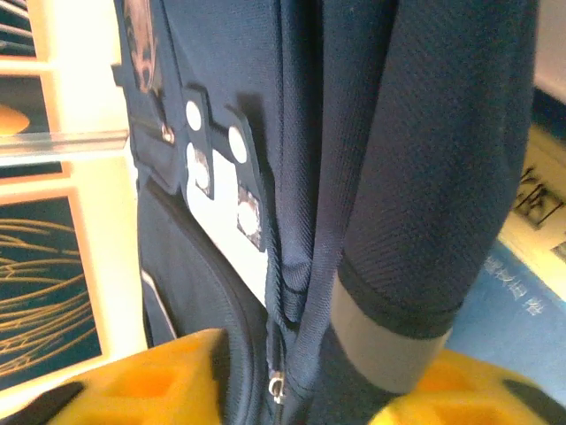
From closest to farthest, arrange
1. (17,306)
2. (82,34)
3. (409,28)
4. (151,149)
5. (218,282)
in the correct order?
1. (409,28)
2. (218,282)
3. (151,149)
4. (82,34)
5. (17,306)

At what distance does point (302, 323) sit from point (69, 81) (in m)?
0.492

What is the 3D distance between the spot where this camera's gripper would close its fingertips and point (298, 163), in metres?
0.049

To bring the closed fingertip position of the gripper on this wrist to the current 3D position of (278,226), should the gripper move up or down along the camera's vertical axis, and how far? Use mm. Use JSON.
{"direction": "up", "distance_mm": 31}

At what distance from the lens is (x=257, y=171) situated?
0.118 meters

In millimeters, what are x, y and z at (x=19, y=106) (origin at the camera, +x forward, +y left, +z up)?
(495, 376, 157)

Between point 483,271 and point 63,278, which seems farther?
point 63,278

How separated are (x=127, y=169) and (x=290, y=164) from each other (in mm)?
683

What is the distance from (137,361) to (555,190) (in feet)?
0.356

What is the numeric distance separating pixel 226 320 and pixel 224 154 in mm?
77

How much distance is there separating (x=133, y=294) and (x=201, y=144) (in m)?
0.600

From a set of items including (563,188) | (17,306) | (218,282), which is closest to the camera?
(563,188)

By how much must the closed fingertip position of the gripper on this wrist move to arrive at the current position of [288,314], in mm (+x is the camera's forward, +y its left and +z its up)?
(27, 0, 1)

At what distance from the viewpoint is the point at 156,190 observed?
26.4 centimetres

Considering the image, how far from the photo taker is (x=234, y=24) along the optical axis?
11.0 centimetres

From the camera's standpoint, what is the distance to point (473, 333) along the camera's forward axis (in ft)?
0.389

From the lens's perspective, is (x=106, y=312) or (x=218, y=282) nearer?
(x=218, y=282)

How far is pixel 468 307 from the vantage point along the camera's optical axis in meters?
0.118

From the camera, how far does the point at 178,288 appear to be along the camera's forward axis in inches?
9.32

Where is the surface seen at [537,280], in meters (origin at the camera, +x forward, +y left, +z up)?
(0.098, -0.072, -0.018)

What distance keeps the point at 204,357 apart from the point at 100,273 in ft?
2.218

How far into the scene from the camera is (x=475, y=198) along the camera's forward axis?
5.0cm

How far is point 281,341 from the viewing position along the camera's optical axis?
129 mm

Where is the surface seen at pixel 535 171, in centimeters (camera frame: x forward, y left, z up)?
(9.3, -6.8, 1.2)

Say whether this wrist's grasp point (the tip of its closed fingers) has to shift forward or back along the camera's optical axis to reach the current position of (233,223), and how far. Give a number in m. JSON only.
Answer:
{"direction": "forward", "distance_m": 0.055}

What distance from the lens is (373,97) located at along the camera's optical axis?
68mm

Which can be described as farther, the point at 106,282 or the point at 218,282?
the point at 106,282
